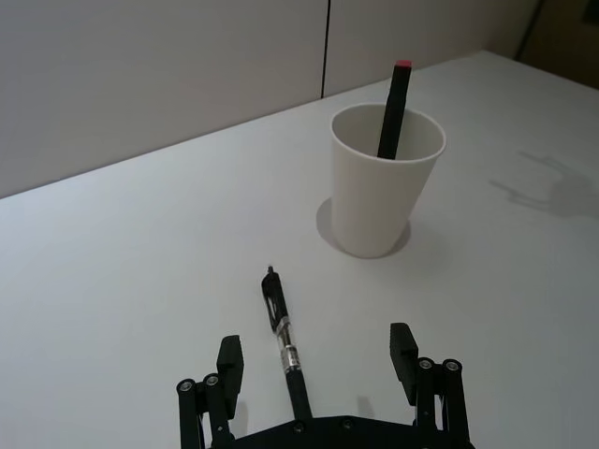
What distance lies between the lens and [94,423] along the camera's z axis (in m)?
0.234

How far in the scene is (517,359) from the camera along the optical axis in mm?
303

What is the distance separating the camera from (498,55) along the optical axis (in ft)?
2.856

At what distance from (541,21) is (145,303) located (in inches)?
38.33

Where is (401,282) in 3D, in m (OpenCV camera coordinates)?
(0.094, 0.060, 0.345)

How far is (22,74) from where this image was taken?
317mm

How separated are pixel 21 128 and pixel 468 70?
2.500ft

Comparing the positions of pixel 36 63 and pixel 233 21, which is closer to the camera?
pixel 36 63

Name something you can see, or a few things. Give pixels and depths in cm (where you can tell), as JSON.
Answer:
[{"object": "pen holder", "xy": [385, 182], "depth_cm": 28.9}, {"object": "black pen", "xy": [284, 344]}]

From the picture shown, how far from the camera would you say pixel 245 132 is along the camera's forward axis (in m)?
0.495

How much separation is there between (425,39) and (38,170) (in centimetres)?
60.8

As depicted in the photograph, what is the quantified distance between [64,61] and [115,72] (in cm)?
4.4

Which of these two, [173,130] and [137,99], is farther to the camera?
[173,130]

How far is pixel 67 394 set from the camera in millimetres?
244

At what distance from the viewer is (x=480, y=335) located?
31.4cm

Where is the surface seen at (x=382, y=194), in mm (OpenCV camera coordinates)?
(66, -20, 299)

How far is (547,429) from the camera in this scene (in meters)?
0.268

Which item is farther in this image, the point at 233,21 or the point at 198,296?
the point at 233,21
